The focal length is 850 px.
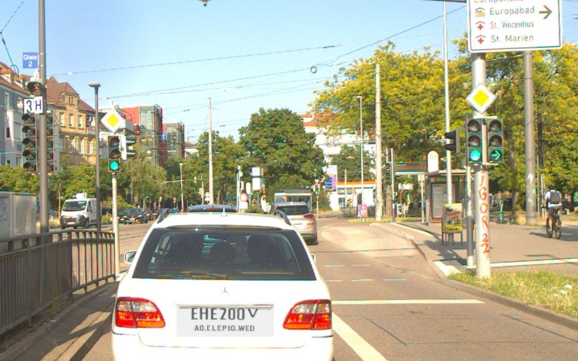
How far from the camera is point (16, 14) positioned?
35.7 ft

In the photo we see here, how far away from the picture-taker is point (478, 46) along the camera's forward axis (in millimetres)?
16677

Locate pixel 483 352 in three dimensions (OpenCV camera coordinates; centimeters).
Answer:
(208, 176, 927)

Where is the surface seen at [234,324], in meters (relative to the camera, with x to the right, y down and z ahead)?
(-0.38, 0.96, 5.94)

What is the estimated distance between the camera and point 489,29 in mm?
16655

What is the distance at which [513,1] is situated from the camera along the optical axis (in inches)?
656

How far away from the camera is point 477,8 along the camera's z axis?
54.6 ft

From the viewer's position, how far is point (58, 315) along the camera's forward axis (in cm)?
1018

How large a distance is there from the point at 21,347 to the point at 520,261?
15.5m

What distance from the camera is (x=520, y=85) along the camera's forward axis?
47302 millimetres

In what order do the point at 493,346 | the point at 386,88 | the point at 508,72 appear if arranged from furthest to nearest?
the point at 386,88 > the point at 508,72 > the point at 493,346

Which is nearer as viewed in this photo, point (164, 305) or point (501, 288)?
point (164, 305)

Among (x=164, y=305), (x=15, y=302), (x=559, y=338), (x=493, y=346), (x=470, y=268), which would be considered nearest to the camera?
(x=164, y=305)

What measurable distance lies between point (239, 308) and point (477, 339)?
16.6ft

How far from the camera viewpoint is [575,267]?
18.5 meters

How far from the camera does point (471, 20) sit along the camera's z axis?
1665 cm

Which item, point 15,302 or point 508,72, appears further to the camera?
point 508,72

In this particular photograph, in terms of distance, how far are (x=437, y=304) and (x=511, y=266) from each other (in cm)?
688

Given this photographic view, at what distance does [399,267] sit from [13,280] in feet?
45.8

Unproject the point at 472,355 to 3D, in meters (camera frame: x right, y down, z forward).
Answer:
(1.93, 1.76, 9.11)

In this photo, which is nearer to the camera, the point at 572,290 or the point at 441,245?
the point at 572,290

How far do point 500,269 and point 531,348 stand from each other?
374 inches

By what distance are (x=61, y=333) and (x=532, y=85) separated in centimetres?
4164
